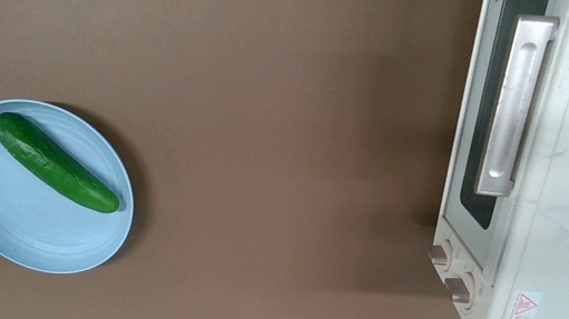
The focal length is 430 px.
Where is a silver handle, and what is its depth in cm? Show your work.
Pixel: (535, 30)
Opposite edges: (489, 194), (539, 16)
Apparent size = √((539 − 489)² + (194 − 16)²) = 185 px
True size ≈ 13.2 cm
Depth = focal length × true size / apparent size = 430 × 13.2 / 185 = 30.7 cm
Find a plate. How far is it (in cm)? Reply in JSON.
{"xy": [20, 217], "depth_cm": 55.0}
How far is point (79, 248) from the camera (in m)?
0.563
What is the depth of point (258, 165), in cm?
53.0
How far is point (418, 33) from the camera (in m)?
0.472
